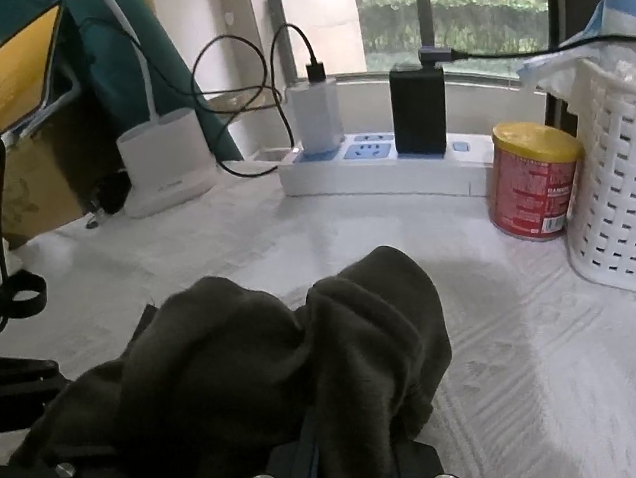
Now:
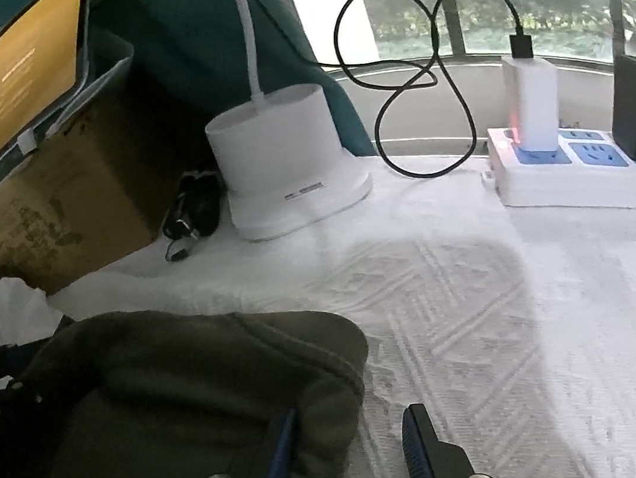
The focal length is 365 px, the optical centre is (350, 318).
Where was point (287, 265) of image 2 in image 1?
[139, 233]
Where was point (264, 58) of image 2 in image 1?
[157, 91]
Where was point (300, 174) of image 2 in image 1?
[169, 174]
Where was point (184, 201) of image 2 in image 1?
[99, 189]
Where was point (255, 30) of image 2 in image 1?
[149, 73]
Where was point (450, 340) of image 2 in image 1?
[184, 275]
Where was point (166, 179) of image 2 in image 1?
[102, 172]
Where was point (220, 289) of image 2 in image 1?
[101, 246]
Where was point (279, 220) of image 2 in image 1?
[149, 205]
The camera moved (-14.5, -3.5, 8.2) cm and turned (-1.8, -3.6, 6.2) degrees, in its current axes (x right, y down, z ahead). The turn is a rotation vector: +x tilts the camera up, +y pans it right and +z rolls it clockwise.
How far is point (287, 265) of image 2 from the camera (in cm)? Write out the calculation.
Same point in image 1: (139, 233)
Lens distortion: too large to triangulate
Depth ≈ 21.5 cm
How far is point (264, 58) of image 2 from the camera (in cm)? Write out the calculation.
Same point in image 1: (157, 91)
Lens distortion: too large to triangulate
Depth ≈ 20.6 cm
